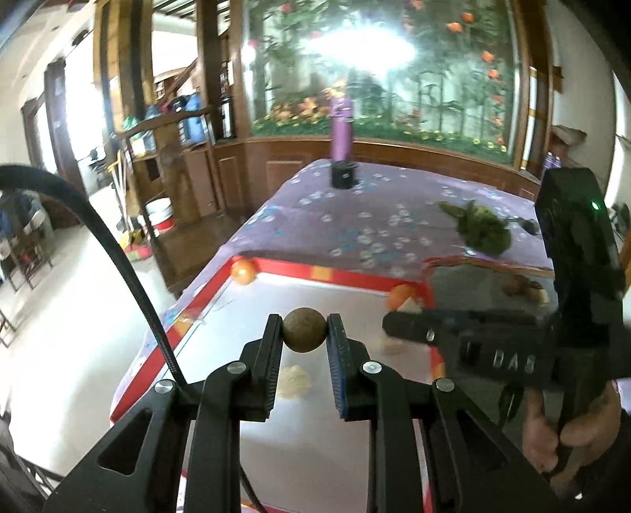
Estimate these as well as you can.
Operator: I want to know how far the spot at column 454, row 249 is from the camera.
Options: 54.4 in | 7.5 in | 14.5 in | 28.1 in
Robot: 14.5 in
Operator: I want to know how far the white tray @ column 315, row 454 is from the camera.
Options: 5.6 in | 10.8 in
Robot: 5.6 in
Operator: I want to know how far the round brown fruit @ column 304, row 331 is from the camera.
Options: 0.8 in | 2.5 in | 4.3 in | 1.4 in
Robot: 4.3 in
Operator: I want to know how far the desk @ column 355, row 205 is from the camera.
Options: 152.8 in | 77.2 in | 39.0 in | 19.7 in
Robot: 19.7 in
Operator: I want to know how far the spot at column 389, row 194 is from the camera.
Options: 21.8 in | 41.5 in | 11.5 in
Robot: 21.8 in
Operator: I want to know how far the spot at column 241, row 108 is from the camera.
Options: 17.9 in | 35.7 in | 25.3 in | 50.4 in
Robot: 50.4 in
